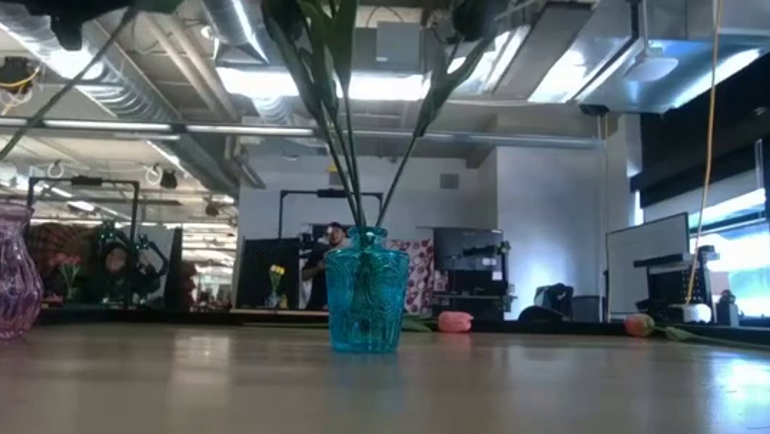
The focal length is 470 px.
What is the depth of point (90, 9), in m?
0.433
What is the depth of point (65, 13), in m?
0.445
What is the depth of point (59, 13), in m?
0.444
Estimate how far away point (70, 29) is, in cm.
49.5
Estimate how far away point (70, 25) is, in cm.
49.3
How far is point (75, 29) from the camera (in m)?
0.496
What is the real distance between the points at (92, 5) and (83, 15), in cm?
1.4
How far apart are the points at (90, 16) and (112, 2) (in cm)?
2.7
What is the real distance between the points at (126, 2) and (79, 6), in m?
0.041
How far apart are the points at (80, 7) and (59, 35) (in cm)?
5.5
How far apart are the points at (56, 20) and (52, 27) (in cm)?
0.9
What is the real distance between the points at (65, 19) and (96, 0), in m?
0.078
